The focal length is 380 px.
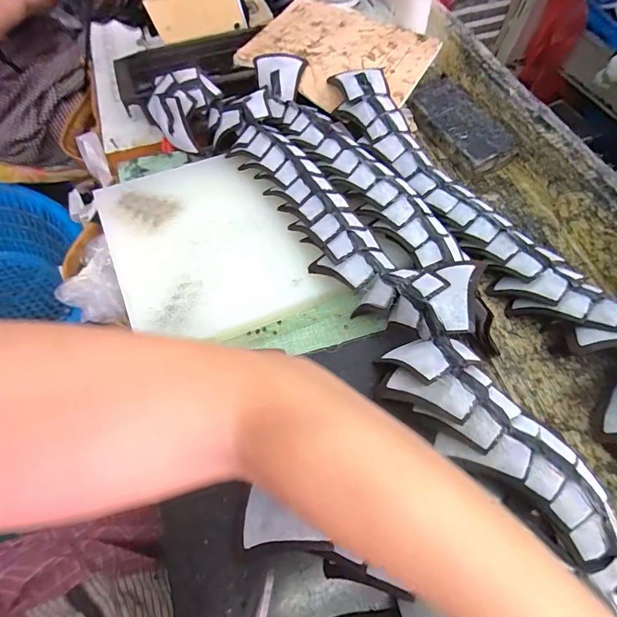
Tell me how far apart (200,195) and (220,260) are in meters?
0.105

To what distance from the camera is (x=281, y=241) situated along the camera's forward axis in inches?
17.40

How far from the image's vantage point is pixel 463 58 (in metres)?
0.592

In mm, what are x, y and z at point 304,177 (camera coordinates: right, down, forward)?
(-4, -149, 435)

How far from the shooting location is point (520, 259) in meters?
0.416

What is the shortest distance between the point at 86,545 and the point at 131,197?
382 millimetres

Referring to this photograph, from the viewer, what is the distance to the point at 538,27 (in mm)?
1834

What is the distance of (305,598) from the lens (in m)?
0.273

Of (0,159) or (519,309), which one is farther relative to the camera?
(0,159)

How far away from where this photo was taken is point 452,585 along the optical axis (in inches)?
6.78

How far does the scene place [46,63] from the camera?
0.793 meters

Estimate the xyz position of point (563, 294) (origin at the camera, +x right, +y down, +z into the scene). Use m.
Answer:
(0.260, -0.015, 0.387)

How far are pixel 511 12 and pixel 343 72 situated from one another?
5.959 ft

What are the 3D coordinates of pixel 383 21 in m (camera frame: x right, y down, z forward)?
(0.117, -0.448, 0.594)

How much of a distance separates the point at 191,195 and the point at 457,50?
479 mm

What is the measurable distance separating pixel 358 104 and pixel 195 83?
0.219 m

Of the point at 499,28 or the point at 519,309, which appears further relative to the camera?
the point at 499,28

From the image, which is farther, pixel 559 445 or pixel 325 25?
pixel 325 25

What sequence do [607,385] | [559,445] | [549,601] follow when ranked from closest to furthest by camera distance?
[549,601]
[559,445]
[607,385]

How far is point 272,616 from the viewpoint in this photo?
267 mm

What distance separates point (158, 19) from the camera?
576 millimetres

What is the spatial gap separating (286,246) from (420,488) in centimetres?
31.9

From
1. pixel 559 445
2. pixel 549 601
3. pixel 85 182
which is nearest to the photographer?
pixel 549 601
